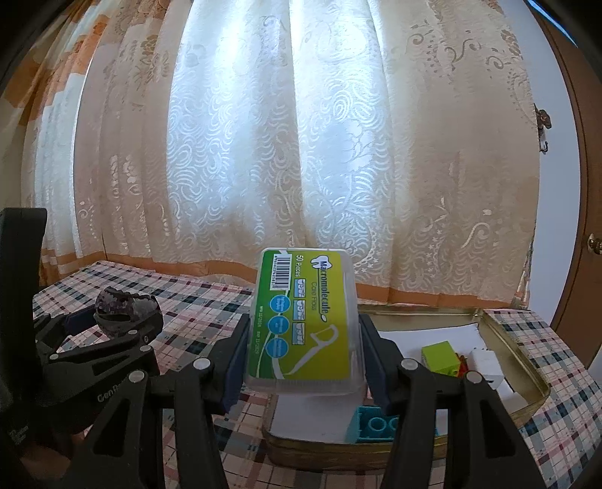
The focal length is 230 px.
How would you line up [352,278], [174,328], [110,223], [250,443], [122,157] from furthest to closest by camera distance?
[110,223] → [122,157] → [174,328] → [250,443] → [352,278]

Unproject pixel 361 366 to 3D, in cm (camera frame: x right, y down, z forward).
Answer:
(2.5, 4.6, 9.0)

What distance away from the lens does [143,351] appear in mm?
97

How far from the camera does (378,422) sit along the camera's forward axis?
13.0cm

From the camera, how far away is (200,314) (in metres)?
0.330

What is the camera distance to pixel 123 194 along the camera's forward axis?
41.3cm

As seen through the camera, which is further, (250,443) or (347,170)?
(347,170)

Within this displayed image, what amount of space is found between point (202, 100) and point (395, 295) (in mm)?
521

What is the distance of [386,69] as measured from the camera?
10.73 inches

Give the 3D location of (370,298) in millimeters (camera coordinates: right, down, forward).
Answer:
(119, 71, 401)

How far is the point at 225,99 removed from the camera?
354 millimetres

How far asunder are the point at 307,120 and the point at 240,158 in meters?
0.137

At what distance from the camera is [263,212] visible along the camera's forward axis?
37.5cm

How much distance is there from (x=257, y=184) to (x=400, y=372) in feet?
1.156

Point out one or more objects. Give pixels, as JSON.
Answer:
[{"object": "tin tray", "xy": [527, 380]}]

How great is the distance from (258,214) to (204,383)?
0.339 metres

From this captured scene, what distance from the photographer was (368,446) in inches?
4.21

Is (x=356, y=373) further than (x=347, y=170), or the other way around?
(x=347, y=170)
